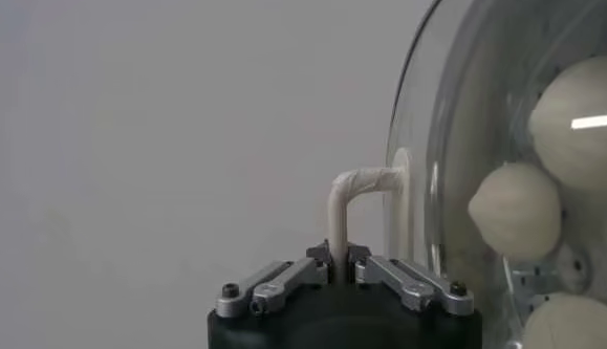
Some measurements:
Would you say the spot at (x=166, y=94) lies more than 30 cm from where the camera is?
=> yes
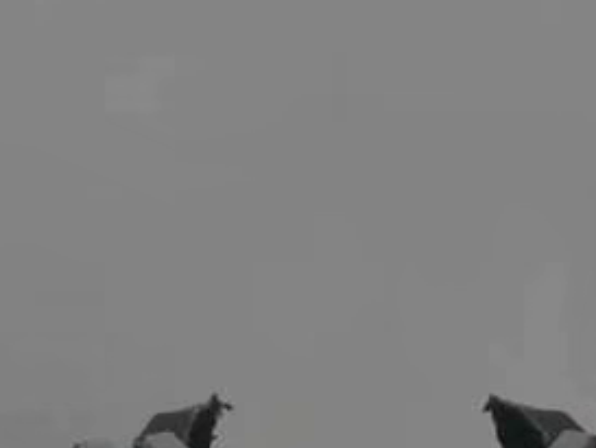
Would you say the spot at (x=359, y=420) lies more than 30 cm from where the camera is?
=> yes
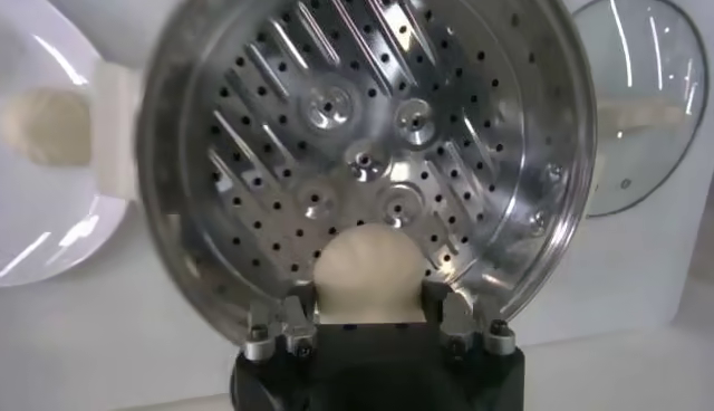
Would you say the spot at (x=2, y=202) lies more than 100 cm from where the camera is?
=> no
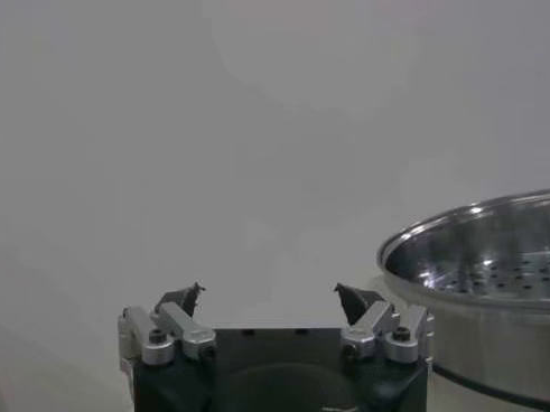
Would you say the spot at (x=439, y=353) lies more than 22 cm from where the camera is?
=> yes
